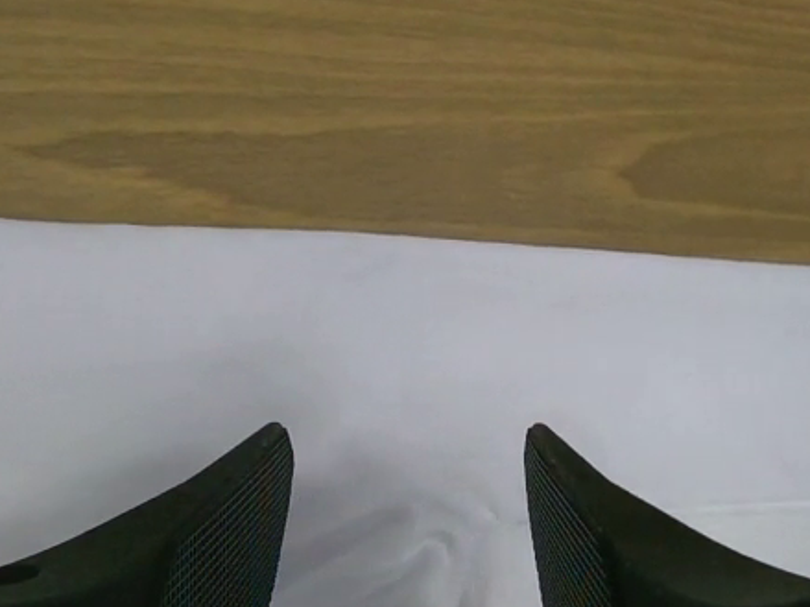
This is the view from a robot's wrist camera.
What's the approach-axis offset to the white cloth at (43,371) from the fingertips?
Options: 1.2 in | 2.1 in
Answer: 1.2 in
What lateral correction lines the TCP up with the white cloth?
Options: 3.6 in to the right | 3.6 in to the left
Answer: 3.6 in to the left
